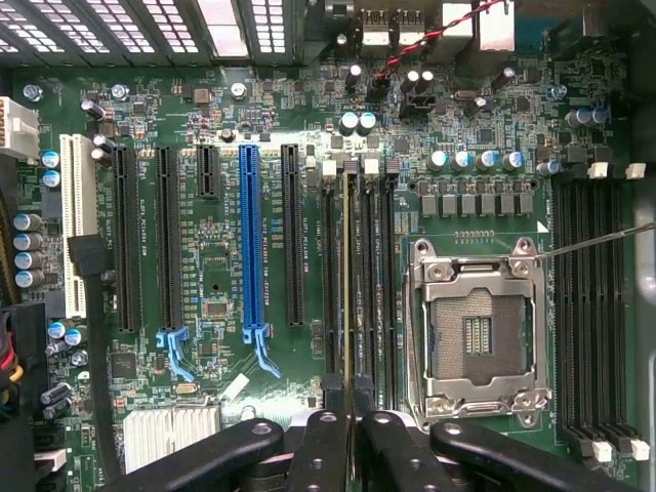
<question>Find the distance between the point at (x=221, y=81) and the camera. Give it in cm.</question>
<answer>20.6</answer>
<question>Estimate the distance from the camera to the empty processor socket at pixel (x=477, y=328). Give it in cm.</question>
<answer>21.4</answer>
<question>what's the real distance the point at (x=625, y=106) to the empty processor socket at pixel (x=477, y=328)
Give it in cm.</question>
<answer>14.3</answer>
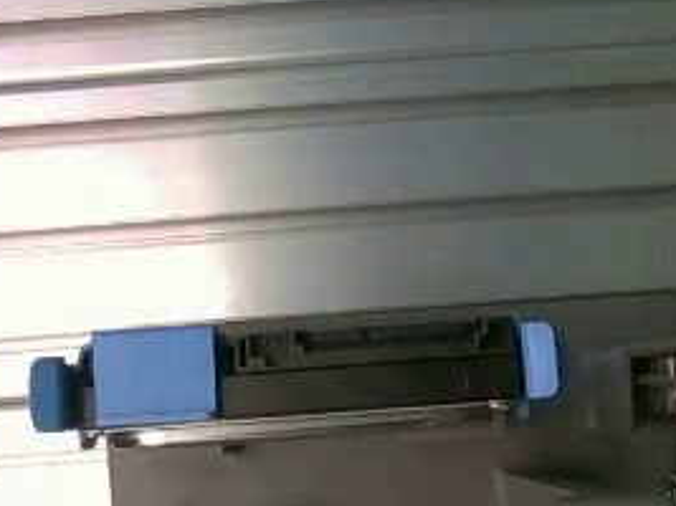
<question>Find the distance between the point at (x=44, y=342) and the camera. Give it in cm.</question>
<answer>37.6</answer>
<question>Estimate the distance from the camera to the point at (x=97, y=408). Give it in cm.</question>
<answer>21.2</answer>
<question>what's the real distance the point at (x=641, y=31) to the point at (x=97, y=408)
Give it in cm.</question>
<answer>27.0</answer>
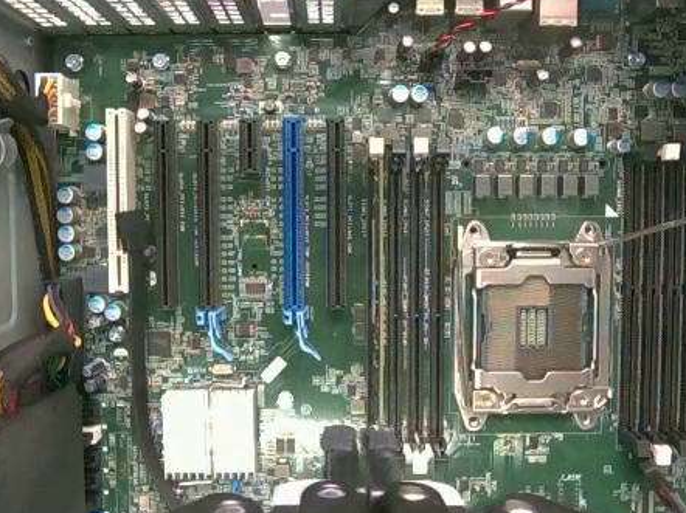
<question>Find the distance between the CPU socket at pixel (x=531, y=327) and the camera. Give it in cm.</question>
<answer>30.3</answer>
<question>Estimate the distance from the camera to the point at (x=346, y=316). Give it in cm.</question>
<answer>30.2</answer>
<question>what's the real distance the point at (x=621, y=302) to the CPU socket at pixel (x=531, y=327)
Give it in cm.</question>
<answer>4.7</answer>
